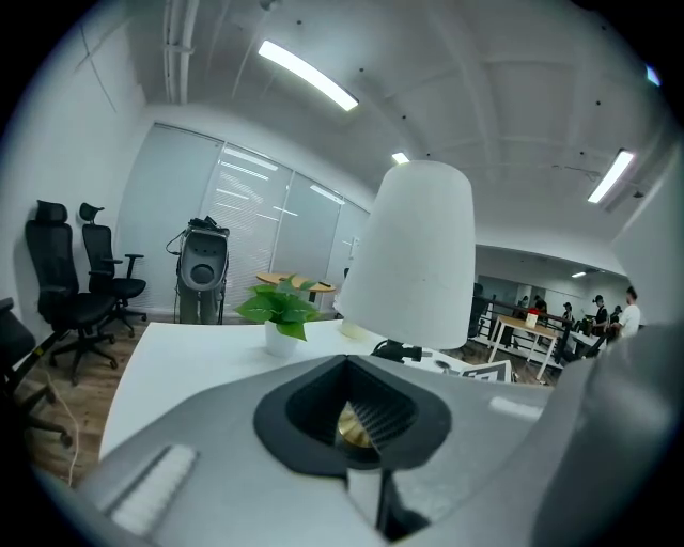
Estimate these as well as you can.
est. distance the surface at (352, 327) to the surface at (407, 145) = 3.30m.
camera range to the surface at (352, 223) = 3.14m.
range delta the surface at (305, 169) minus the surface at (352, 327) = 1.69m.
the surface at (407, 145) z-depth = 2.35m.
